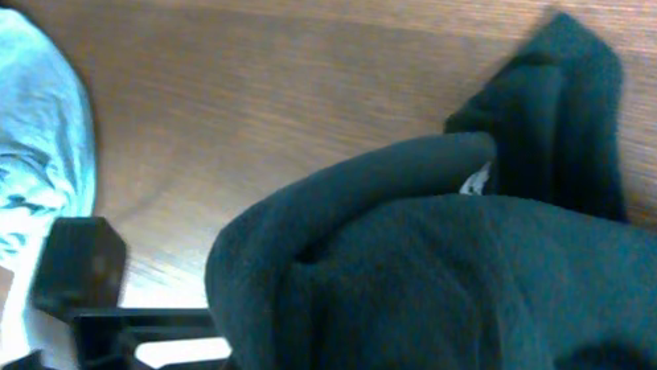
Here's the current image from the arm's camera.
[INFO] pixel 239,49/pixel 551,58 farther from lens: pixel 239,49
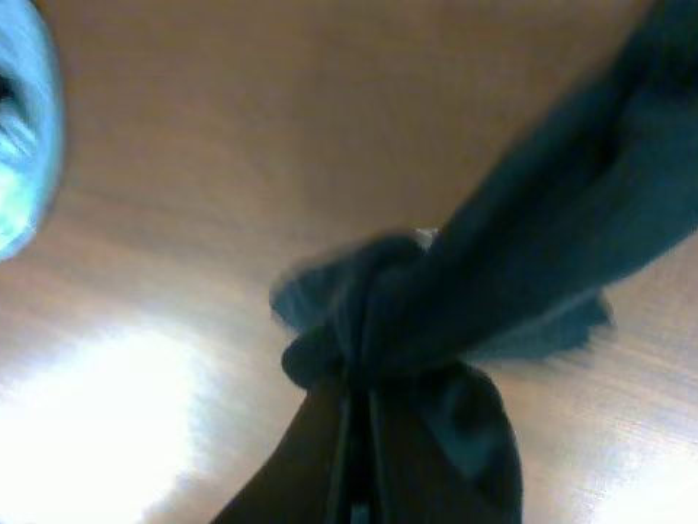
[INFO] pixel 301,200/pixel 612,197 farther from lens: pixel 301,200
